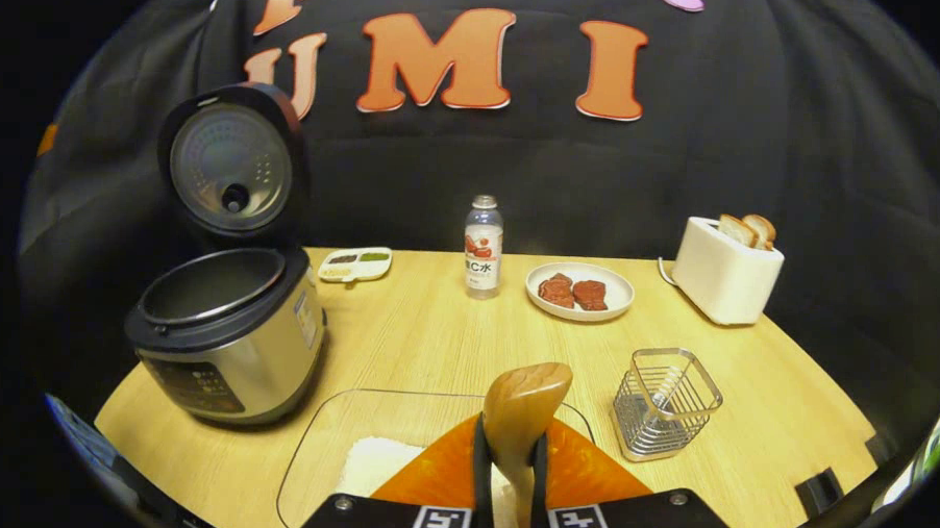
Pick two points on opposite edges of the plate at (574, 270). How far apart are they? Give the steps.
True size ≈ 20.6 cm
Edges: (526, 283), (631, 300)
Apparent size = √((631 − 526)² + (300 − 283)²) = 106 px
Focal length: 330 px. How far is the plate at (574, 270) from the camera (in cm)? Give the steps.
Depth = focal length × true size ÷ apparent size = 330 × 20.6 ÷ 106 = 64.1 cm
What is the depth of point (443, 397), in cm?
35.8
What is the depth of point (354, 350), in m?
0.427
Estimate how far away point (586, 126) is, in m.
0.690
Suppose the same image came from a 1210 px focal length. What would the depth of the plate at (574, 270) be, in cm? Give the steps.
Depth = focal length × true size ÷ apparent size = 1210 × 20.6 ÷ 106 = 235.2 cm
